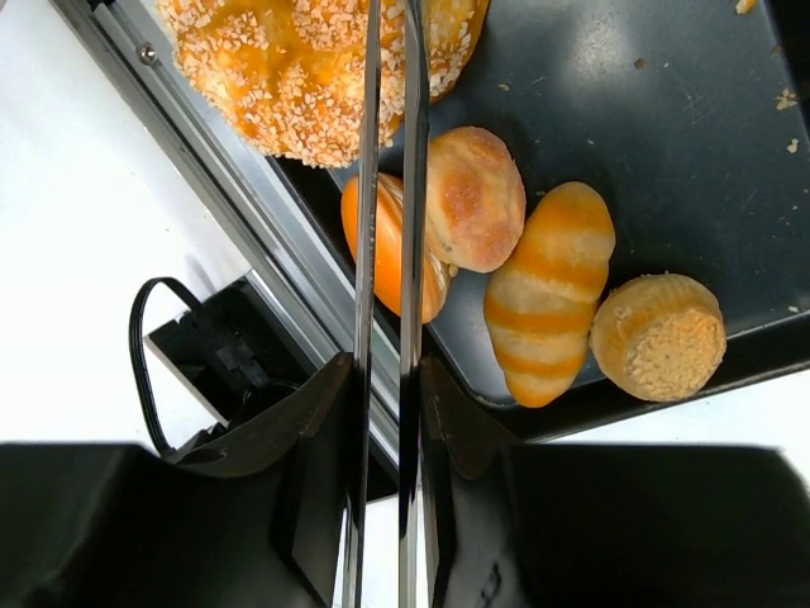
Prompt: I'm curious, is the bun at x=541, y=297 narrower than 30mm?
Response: no

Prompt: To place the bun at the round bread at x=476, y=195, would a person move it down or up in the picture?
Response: up

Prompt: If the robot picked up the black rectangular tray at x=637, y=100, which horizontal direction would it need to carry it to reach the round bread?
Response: left

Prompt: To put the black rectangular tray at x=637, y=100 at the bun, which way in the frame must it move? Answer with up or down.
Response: down

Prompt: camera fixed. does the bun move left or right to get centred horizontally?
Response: left

